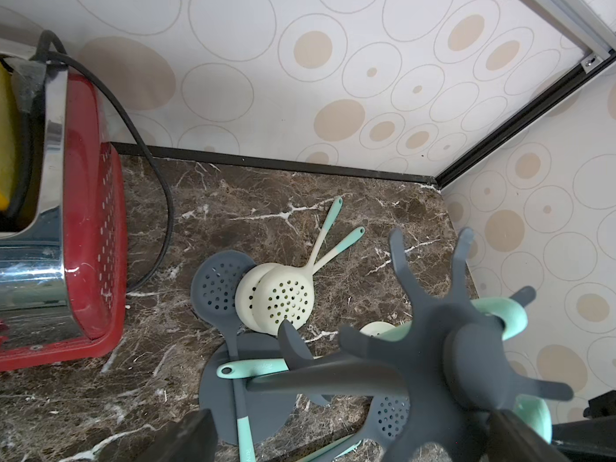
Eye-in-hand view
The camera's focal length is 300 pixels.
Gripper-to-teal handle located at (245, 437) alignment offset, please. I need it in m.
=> Left: 0.137 metres; down: 0.289 metres
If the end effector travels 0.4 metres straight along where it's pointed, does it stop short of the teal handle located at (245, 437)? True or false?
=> False
